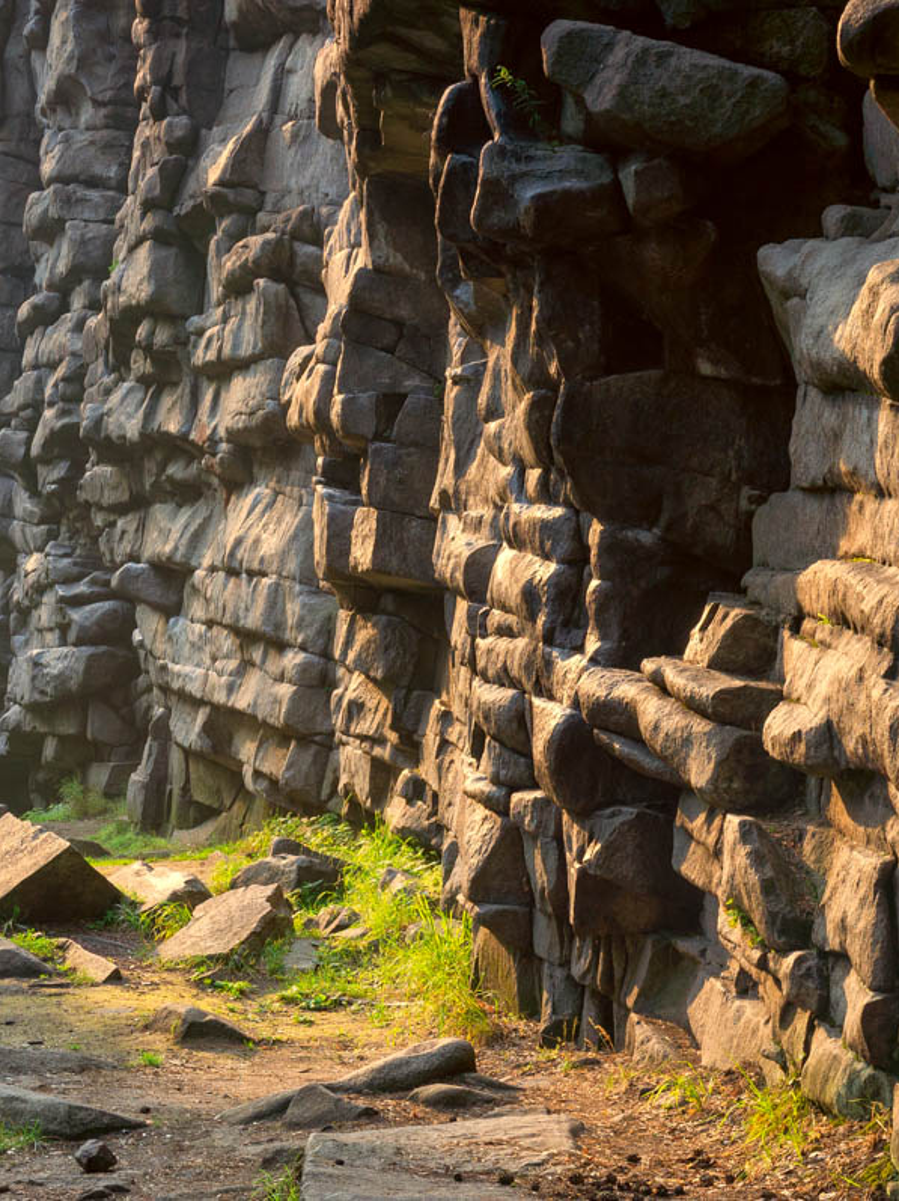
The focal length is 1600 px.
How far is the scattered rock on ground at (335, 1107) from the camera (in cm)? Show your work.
Edges: (281, 1118), (378, 1114)
Physical size ≈ 38.4 cm
Size in pixels = √((378 − 281)² + (1118 − 1114)²) = 97 px
Depth = focal length × physical size ÷ size in pixels = 1600 × 38.4 ÷ 97 = 633.4 cm
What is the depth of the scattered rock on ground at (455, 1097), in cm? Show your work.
Edges: (408, 1095), (502, 1099)
Physical size ≈ 37.7 cm
Size in pixels = √((502 − 408)² + (1099 − 1095)²) = 94 px
Depth = focal length × physical size ÷ size in pixels = 1600 × 37.7 ÷ 94 = 641.7 cm
